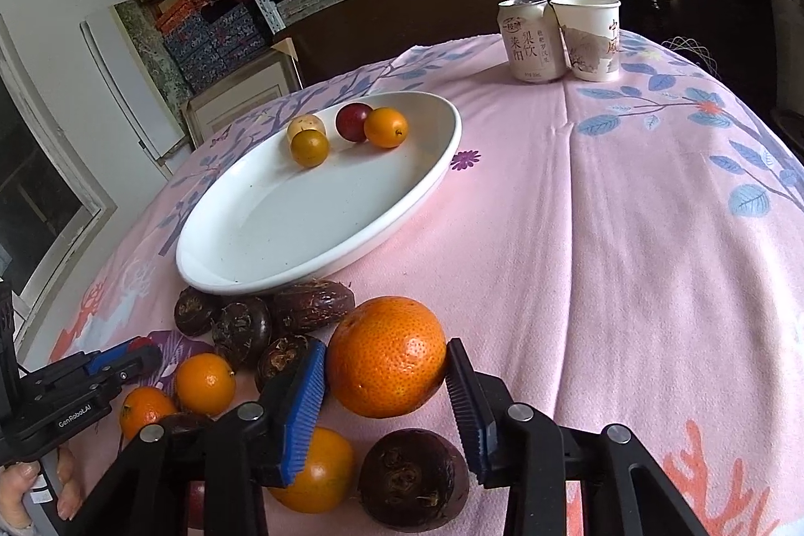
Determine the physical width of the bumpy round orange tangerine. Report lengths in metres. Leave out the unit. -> 0.040
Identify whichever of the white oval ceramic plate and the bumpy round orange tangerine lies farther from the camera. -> white oval ceramic plate
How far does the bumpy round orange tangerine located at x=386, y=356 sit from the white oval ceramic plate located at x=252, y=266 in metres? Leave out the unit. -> 0.171
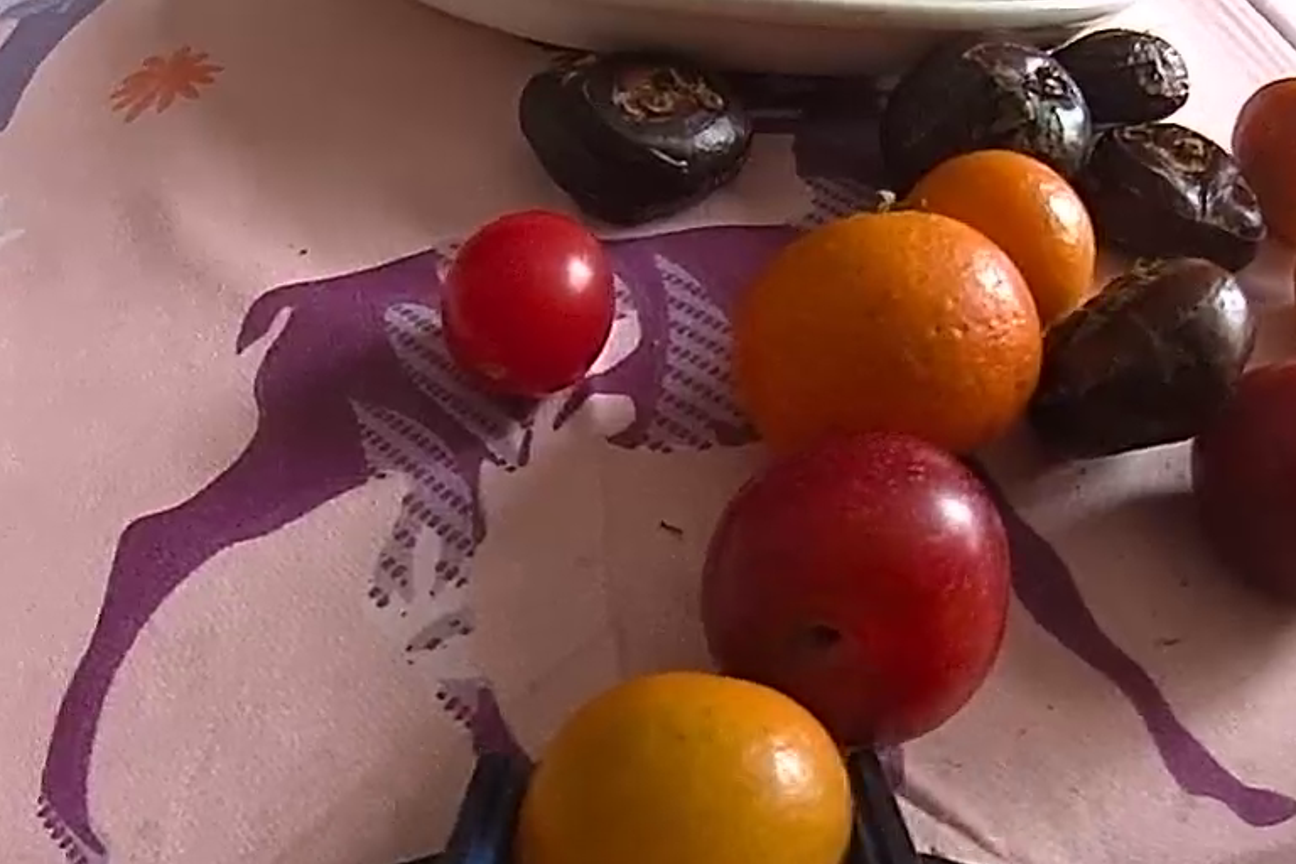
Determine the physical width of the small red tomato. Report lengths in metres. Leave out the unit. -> 0.029
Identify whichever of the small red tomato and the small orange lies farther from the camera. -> small red tomato
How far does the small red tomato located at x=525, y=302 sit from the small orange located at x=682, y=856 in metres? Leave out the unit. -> 0.093
